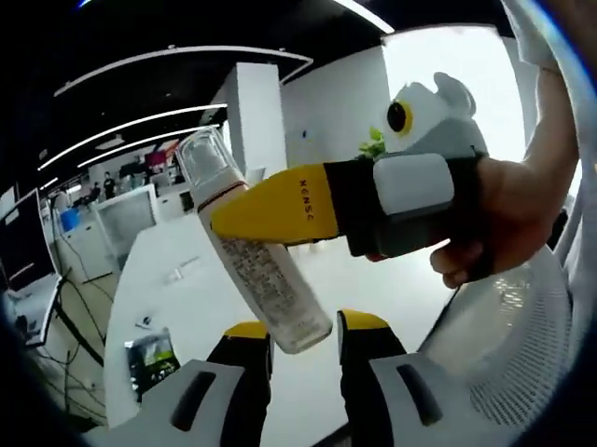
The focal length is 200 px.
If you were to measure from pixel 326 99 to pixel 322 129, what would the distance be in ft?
1.863

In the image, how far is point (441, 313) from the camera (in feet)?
0.911

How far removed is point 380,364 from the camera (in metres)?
0.054

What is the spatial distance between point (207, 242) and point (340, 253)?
457 millimetres

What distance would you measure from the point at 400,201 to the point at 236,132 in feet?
10.508

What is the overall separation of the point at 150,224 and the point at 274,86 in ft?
9.662

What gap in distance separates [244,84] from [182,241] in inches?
111.96

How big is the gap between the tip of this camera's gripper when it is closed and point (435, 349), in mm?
271

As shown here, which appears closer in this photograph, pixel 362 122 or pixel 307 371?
pixel 307 371

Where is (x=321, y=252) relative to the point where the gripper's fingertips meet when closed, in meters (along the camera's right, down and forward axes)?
(0.055, 0.031, 0.413)

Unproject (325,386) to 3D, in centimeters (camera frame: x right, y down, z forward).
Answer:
(3.1, 22.0, 19.9)

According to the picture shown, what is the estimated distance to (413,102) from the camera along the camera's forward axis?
0.314ft

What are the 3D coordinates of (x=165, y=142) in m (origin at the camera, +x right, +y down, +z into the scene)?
(-3.784, -2.224, 4.197)

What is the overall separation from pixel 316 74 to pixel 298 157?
170.7cm

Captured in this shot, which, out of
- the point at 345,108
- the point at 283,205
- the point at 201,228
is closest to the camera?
the point at 283,205

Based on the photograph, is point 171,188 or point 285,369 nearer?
point 285,369

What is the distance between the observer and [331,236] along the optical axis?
0.210 ft

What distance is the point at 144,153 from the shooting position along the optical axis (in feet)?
12.577

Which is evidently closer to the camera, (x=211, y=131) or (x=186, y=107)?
(x=211, y=131)

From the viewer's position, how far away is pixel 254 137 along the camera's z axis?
108.44 inches

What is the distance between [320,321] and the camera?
8.1 cm

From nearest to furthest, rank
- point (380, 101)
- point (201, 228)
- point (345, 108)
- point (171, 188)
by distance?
point (201, 228), point (380, 101), point (171, 188), point (345, 108)

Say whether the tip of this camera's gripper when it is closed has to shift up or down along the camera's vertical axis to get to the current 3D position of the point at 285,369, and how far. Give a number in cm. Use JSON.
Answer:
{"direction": "down", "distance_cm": 16.2}

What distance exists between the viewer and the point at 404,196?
0.201ft

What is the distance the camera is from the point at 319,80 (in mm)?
2832

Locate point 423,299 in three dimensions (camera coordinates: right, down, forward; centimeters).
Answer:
(24.1, 15.2, 32.1)

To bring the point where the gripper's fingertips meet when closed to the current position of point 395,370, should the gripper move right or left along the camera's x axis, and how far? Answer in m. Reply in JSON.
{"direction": "right", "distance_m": 0.035}
